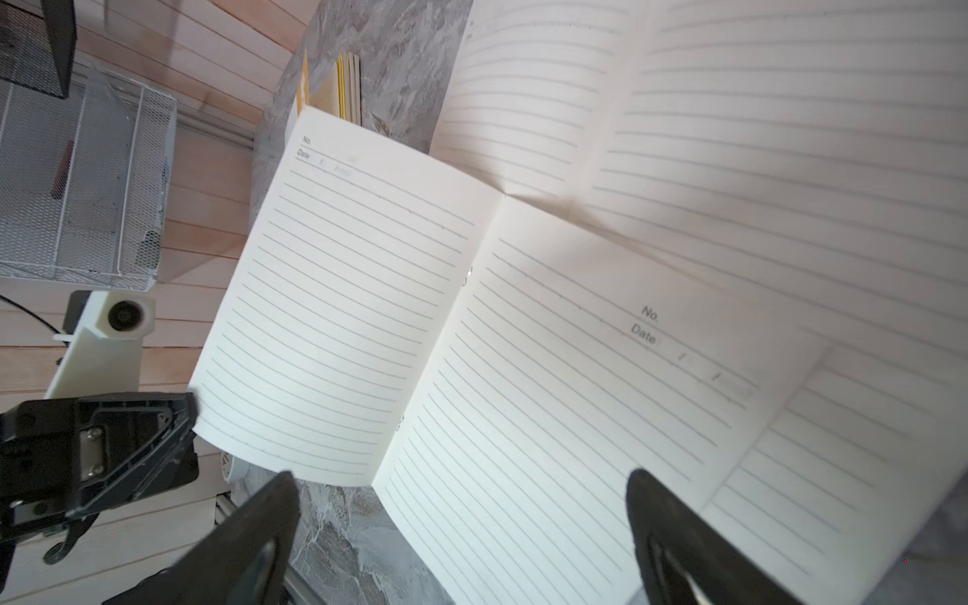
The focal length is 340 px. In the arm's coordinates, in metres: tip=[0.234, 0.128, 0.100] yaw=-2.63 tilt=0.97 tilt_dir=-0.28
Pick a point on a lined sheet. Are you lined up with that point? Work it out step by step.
Lined sheet: at (364, 238)
Where the gripper would land if it went straight down: (607, 440)
Offset right in the picture ≈ -0.107 m
Offset up in the picture ≈ 0.100 m
Picture right, in the arm's axes = (cos(yaw), sin(yaw)) = (cos(-2.63), sin(-2.63)) = (-0.872, -0.490)
Picture up, in the arm's axes = (-sin(yaw), cos(yaw)) = (0.490, -0.872)
Move = offset right × picture right + offset up × picture up = -0.107 × (-0.872, -0.490) + 0.100 × (0.490, -0.872) = (0.142, -0.035) m
Goal = tip + move = (0.234, 0.128) + (0.142, -0.035) = (0.376, 0.093) m
Distance to move = √(0.142² + (-0.035)²) = 0.146 m
Lined up (within 0.02 m)? 0.146 ≥ 0.02, so no
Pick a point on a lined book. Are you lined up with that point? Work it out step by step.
Lined book: at (465, 351)
Where the gripper would land if it went straight down: (607, 440)
Offset right in the picture ≈ -0.086 m
Offset up in the picture ≈ 0.039 m
Picture right, in the arm's axes = (cos(yaw), sin(yaw)) = (cos(-2.63), sin(-2.63)) = (-0.872, -0.490)
Picture up, in the arm's axes = (-sin(yaw), cos(yaw)) = (0.490, -0.872)
Move = offset right × picture right + offset up × picture up = -0.086 × (-0.872, -0.490) + 0.039 × (0.490, -0.872) = (0.094, 0.008) m
Goal = tip + move = (0.234, 0.128) + (0.094, 0.008) = (0.328, 0.136) m
Distance to move = √(0.094² + 0.008²) = 0.094 m
Lined up (within 0.02 m)? 0.094 ≥ 0.02, so no
